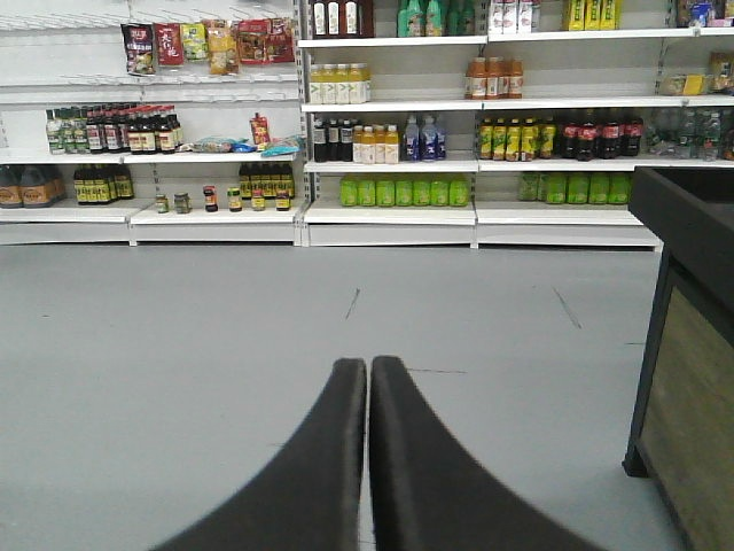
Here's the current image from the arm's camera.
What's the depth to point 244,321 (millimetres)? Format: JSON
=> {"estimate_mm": 2167}
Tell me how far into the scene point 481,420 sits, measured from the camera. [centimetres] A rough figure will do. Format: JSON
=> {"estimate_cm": 158}
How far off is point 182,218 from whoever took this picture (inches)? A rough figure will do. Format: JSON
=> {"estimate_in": 118}
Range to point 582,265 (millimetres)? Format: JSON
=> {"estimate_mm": 2622}
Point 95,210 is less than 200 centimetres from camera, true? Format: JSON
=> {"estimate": false}
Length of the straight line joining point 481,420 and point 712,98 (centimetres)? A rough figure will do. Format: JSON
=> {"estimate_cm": 197}
